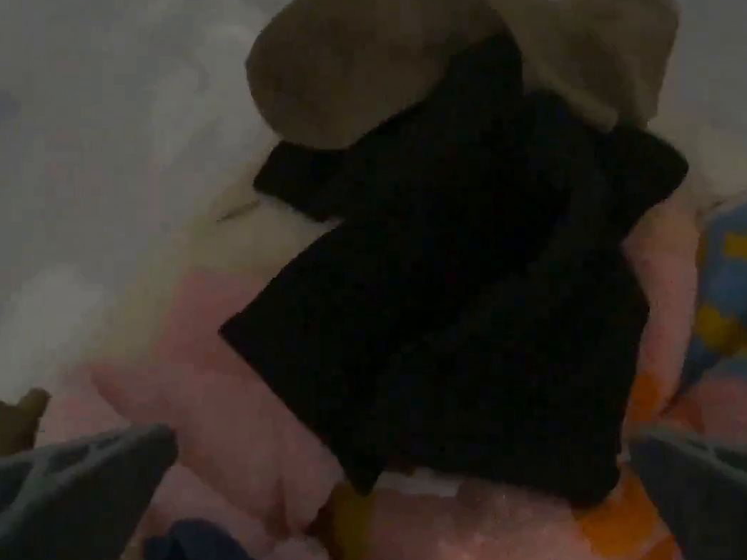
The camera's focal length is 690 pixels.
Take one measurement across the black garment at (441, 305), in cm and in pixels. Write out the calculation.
Actual span ≈ 15.6 cm
Edge pixels: (406, 464), (502, 36)
Apparent span = √((502 − 406)² + (464 − 36)²) = 439 px
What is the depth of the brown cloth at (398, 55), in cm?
28.1
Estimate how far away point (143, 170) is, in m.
0.377
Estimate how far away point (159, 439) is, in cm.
10.2
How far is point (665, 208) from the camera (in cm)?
26.5
